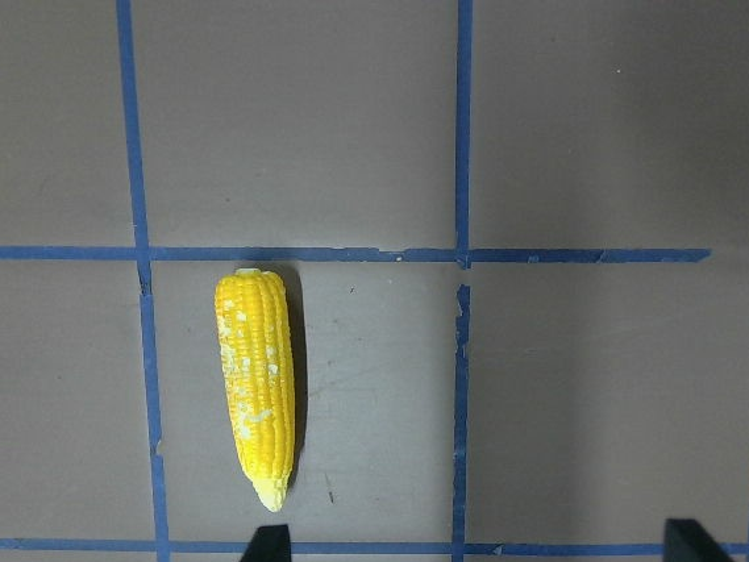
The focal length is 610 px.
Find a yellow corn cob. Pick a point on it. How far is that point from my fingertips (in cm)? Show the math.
Where the fingertips would meet: pixel (472, 537), depth ≈ 16.0 cm
Yellow corn cob: pixel (253, 321), depth ≈ 43.7 cm
Forward = object depth - fingertip depth = 43.7 - 16.0 = 27.7 cm
Right of the fingertips ≈ -13.5 cm
Down from the fingertips ≈ -5.5 cm
Distance = √(forward² + right² + down²) = √(27.7² + (-13.5)² + (-5.5)²) = 31.3 cm
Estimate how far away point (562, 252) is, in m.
0.461
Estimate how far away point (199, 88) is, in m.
0.441
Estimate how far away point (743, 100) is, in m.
0.439
